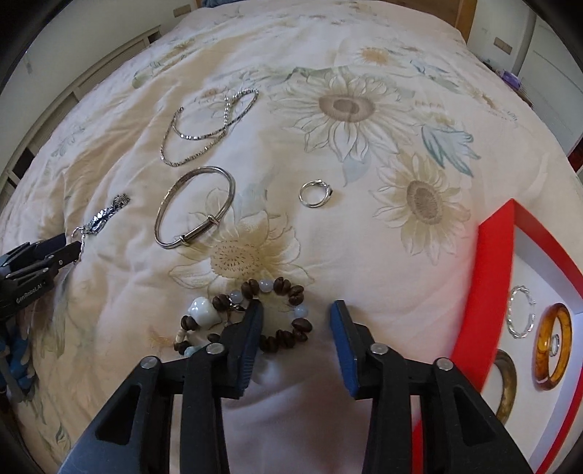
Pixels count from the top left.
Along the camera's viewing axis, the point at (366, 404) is 0.091 m out.
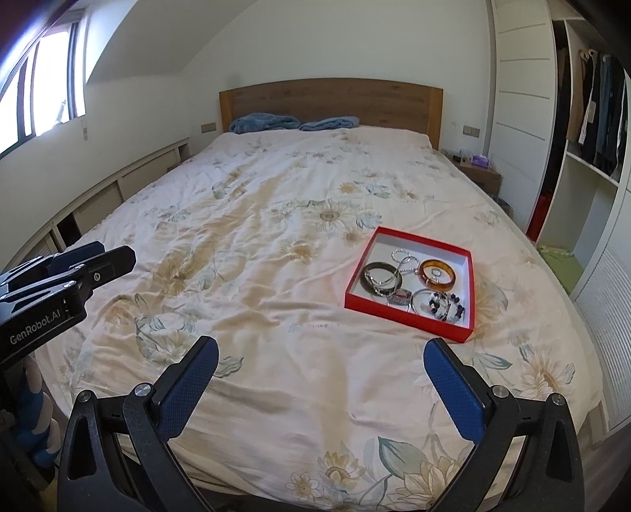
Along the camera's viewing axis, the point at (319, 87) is 1.522 m out.
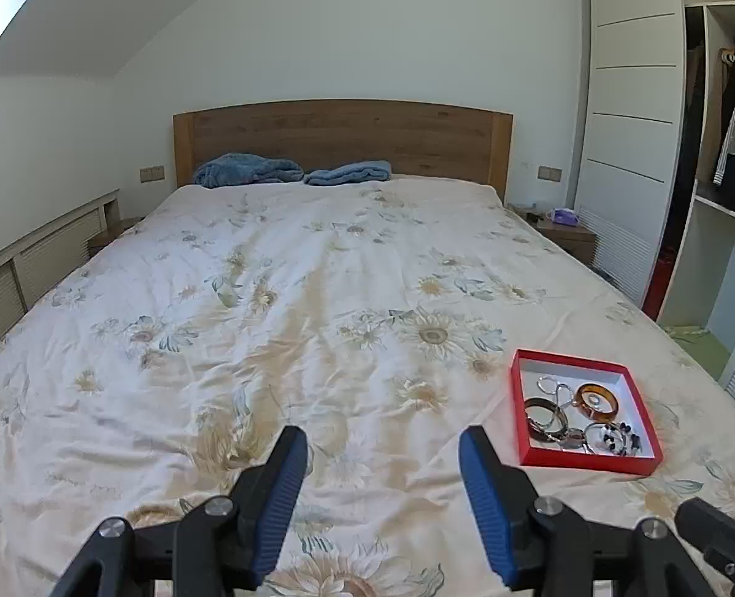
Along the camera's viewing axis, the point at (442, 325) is 0.674 m out.
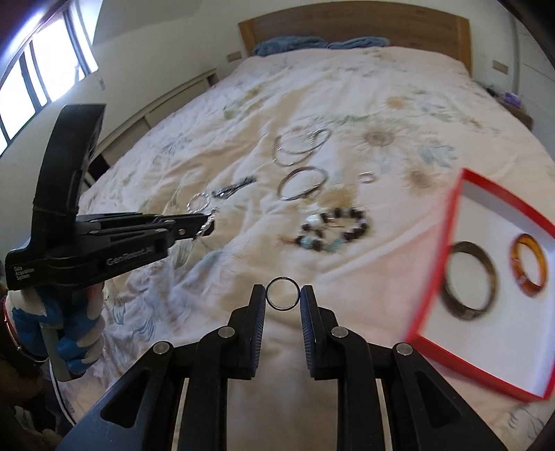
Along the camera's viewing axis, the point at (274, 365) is 0.153 m out.
